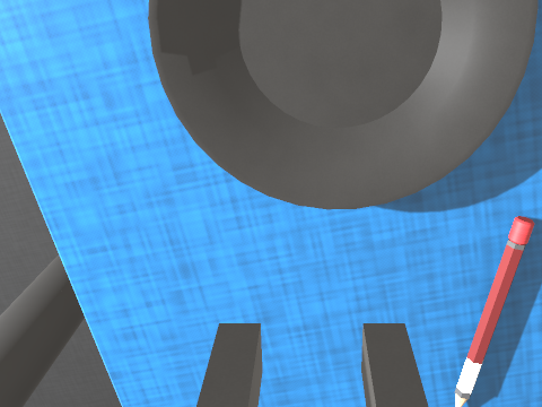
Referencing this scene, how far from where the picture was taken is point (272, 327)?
31.6 centimetres

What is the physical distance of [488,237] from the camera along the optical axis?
11.27 inches

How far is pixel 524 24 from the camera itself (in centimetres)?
22.8

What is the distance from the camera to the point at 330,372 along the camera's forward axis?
324 millimetres

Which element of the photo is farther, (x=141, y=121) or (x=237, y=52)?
(x=141, y=121)

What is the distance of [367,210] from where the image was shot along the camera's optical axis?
0.937 feet

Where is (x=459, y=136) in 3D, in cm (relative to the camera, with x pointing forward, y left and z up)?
(25.0, -8.7, 3.1)

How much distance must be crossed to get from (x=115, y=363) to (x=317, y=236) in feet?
0.48

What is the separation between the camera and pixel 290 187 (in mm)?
264

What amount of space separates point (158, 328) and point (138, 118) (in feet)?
0.40

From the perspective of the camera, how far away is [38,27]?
0.26 metres

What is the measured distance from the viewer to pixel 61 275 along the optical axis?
0.80 metres

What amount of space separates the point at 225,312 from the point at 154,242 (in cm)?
5.7

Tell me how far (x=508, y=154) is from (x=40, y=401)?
3.939 ft

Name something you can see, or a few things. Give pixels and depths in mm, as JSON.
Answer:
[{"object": "pencil", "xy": [494, 306], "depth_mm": 291}, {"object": "plate", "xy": [340, 88], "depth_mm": 260}]

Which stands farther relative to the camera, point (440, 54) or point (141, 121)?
point (141, 121)

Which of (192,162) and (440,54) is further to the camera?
(192,162)

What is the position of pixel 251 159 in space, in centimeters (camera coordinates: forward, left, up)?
(26.2, 0.9, 2.1)
